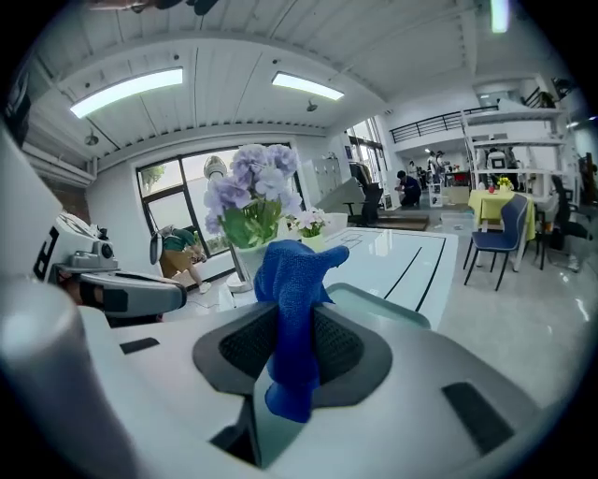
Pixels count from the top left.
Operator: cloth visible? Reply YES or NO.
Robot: YES.
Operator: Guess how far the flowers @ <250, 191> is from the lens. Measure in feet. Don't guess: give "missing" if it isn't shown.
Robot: 0.4 feet.
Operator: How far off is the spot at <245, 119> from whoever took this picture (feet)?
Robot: 7.5 feet.
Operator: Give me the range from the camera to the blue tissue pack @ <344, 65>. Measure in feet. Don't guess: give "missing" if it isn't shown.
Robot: missing
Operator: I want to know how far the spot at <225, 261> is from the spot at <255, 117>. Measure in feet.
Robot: 9.9 feet.
